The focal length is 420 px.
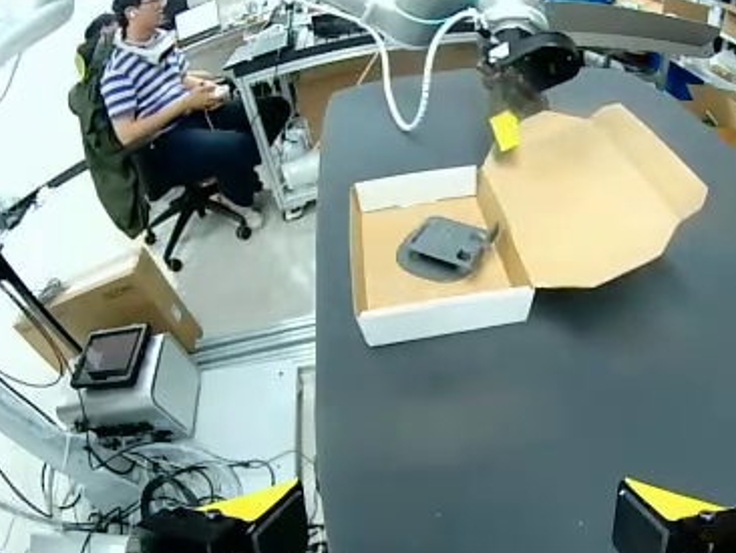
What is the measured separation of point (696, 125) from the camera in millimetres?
577

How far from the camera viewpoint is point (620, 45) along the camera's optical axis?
1759 millimetres

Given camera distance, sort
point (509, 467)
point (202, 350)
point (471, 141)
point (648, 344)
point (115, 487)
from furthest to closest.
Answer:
point (202, 350)
point (115, 487)
point (471, 141)
point (648, 344)
point (509, 467)

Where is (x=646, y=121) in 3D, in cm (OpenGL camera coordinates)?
(45.8, 29.4, -58.7)

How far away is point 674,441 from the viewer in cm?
23.6

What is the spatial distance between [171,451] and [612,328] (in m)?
1.12

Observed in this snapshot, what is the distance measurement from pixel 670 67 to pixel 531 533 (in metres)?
3.28

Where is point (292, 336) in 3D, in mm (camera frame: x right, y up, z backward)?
(-241, -182, -1317)

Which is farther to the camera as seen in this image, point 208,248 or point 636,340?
point 208,248

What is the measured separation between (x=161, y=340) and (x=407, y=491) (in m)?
0.99

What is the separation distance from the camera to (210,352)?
1341 mm

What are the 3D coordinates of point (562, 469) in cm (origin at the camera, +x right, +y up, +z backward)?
(13.1, -13.3, -24.7)

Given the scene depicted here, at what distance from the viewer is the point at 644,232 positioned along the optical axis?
298 mm

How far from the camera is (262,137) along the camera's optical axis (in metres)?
1.57

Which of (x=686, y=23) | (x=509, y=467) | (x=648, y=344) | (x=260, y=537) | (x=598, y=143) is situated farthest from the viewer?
(x=686, y=23)

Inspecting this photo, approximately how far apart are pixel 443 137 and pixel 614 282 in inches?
13.67

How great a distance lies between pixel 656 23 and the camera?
156.0 cm

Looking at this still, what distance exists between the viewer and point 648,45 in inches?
67.94

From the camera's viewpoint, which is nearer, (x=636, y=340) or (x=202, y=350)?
(x=636, y=340)

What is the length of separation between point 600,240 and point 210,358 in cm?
126.7

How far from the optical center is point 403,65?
1500 millimetres

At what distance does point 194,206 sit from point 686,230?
1906mm

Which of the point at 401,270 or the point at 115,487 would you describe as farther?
the point at 115,487
